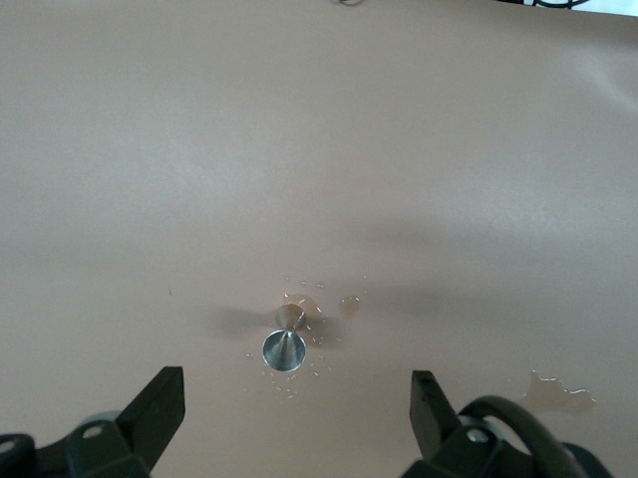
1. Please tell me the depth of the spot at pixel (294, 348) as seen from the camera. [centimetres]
It's about 42.3 cm away.
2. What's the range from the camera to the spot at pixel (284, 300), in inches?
The spot at pixel (284, 300) sits about 21.0 in away.
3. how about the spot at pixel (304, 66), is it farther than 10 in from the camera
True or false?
true
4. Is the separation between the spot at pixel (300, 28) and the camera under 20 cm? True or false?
false
